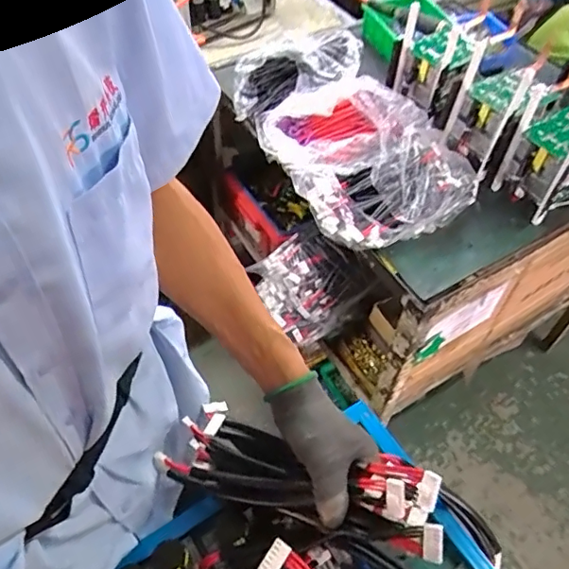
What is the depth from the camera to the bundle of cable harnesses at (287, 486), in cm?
53.0
